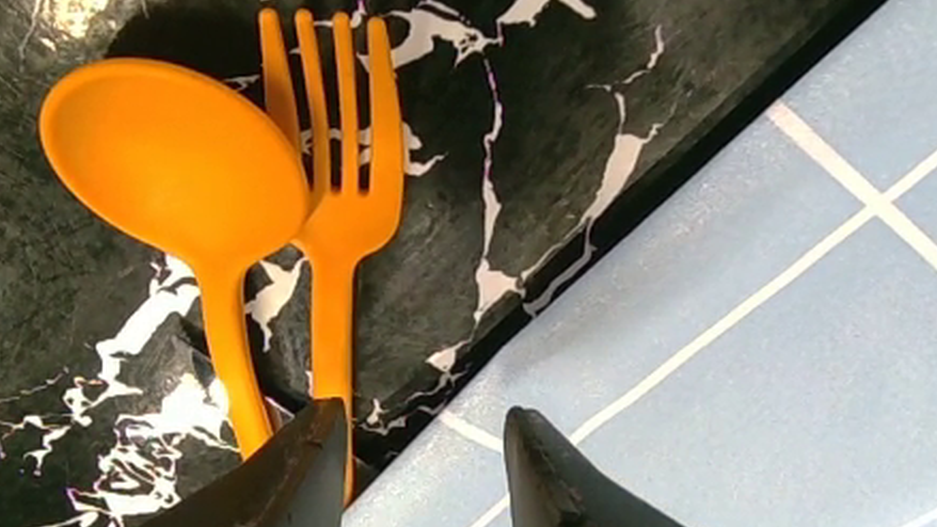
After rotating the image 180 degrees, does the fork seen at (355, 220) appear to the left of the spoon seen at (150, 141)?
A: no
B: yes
B

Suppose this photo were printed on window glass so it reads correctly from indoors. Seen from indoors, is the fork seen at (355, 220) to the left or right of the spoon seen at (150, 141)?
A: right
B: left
A

